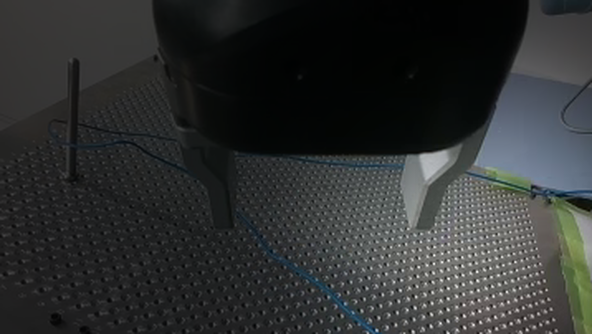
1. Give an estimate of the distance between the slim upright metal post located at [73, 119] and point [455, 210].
Approx. 0.579 meters
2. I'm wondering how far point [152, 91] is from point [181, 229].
Approx. 0.373 meters
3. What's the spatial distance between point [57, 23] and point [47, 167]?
Approx. 1.175 meters
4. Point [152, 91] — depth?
Approx. 0.889 meters
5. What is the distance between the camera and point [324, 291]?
Approx. 0.564 meters
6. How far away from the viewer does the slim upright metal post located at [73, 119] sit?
Approx. 0.584 meters
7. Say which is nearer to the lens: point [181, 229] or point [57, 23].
Point [181, 229]
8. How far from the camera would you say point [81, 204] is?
Approx. 0.590 meters
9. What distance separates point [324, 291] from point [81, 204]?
Approx. 0.304 meters
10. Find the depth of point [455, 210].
Approx. 0.815 meters
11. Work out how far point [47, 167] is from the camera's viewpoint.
Approx. 0.631 meters
